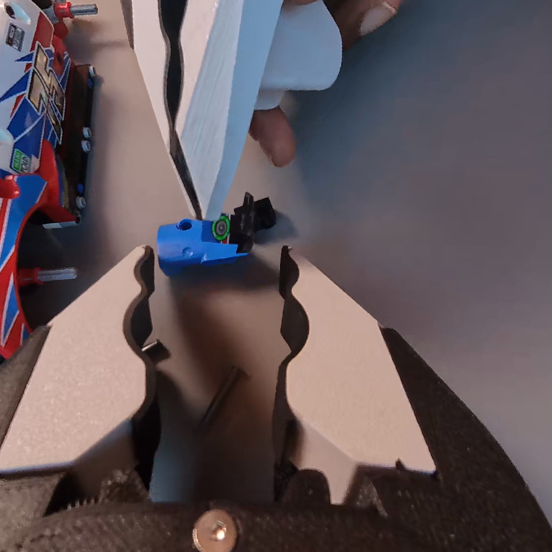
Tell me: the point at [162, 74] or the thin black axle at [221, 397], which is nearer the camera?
the point at [162, 74]

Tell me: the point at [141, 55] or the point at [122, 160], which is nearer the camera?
the point at [141, 55]

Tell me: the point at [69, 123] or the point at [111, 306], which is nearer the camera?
the point at [111, 306]

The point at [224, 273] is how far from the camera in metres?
approx. 0.16 metres

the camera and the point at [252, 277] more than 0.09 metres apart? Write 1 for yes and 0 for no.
1

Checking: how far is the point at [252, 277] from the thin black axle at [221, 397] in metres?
approx. 0.05 metres

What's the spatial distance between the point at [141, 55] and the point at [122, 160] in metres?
approx. 0.07 metres

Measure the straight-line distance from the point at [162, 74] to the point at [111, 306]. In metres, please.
approx. 0.07 metres

